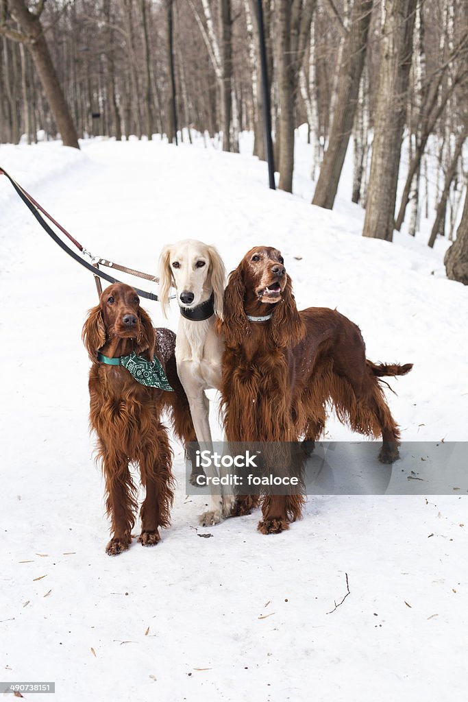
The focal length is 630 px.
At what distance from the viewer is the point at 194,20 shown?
34500 mm

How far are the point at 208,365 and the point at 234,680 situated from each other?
1.51 meters

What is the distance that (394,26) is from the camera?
27.7 ft

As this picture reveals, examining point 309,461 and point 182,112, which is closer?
point 309,461

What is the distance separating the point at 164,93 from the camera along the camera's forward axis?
47594 millimetres

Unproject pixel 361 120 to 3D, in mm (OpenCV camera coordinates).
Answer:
(4398, -7957, 21609)

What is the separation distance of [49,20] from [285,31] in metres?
23.3

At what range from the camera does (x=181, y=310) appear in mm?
3172

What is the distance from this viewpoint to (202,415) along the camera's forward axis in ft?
11.3

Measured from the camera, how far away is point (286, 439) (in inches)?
131

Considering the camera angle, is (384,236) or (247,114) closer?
(384,236)

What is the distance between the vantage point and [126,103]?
127ft

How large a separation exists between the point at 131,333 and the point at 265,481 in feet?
3.76

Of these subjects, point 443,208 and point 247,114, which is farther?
point 247,114

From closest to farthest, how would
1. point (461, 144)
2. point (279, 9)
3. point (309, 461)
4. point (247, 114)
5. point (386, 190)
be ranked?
point (309, 461) → point (386, 190) → point (279, 9) → point (461, 144) → point (247, 114)

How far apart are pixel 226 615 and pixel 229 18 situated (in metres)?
20.3

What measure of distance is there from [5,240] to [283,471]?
752 cm

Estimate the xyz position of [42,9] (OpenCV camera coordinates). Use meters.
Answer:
(-5.69, -10.16, 18.62)

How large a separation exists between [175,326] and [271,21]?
14.9 metres

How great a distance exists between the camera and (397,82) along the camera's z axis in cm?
870

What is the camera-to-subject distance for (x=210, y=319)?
3266 mm

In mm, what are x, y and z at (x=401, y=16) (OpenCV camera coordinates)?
(2251, -4497, 8430)

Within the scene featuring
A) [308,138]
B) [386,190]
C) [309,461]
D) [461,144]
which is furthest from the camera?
[308,138]
